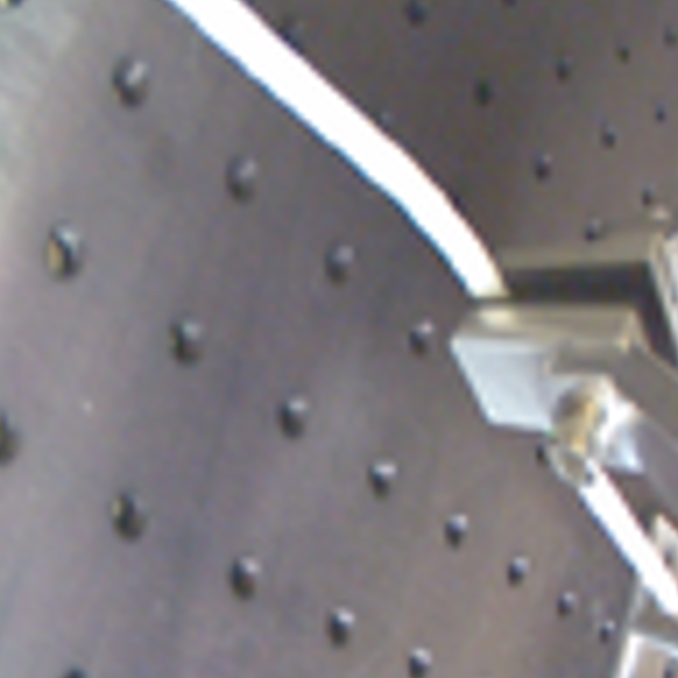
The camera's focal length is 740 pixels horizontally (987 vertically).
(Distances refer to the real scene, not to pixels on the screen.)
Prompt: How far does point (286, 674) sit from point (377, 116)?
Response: 83 millimeters

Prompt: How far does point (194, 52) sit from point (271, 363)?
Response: 43 millimeters

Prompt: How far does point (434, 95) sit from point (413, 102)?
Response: 7 millimeters

